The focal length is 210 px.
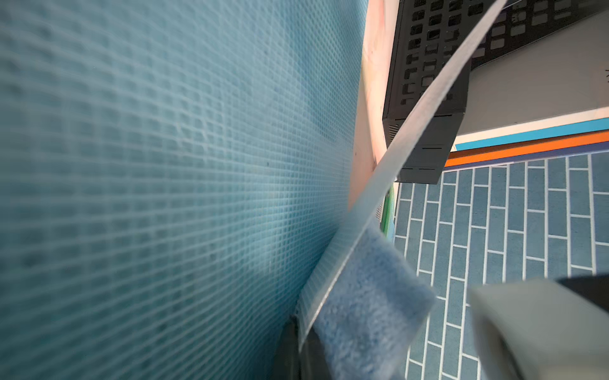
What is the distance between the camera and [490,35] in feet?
1.03

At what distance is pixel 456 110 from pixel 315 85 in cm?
24.0

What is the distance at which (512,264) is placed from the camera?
582 mm

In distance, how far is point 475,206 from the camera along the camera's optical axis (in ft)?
2.13

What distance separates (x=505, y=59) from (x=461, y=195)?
1.529 feet

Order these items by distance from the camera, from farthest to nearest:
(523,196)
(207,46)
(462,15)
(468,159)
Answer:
1. (523,196)
2. (468,159)
3. (462,15)
4. (207,46)

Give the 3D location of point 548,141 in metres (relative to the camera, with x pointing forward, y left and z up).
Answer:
(0.284, -0.333, 0.077)

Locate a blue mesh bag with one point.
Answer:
(164, 164)

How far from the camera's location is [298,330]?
0.09 m

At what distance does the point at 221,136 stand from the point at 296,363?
69 millimetres

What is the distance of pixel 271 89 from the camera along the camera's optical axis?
0.229 feet

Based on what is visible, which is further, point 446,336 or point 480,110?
point 446,336

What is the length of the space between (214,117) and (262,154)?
20 millimetres

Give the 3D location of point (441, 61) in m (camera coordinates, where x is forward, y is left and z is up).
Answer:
(0.263, -0.177, 0.163)

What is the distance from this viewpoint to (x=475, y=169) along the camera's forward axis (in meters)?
0.67

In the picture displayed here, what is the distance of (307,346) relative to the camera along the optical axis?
0.07 metres

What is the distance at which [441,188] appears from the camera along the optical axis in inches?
27.62

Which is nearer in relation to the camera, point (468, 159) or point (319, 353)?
point (319, 353)

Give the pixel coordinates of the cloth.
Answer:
(365, 302)
